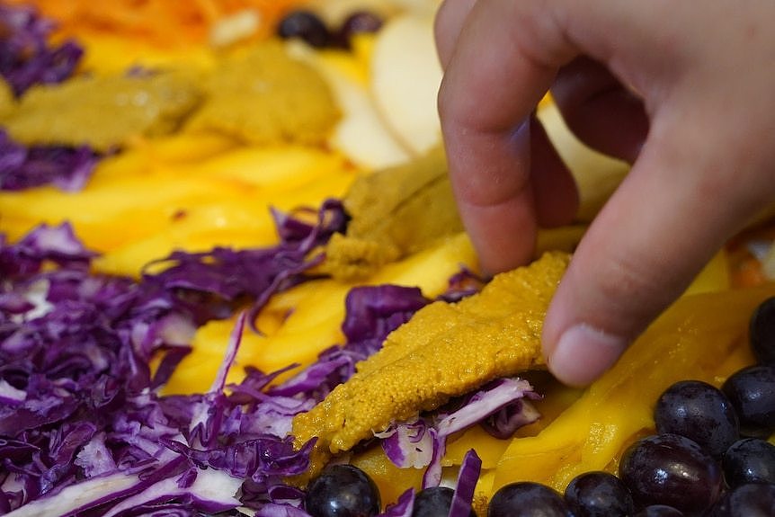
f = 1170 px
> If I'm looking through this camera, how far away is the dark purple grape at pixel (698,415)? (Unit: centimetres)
approximately 23.1 centimetres
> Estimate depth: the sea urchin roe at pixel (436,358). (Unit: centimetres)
approximately 23.3 centimetres
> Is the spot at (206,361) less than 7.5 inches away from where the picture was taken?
no
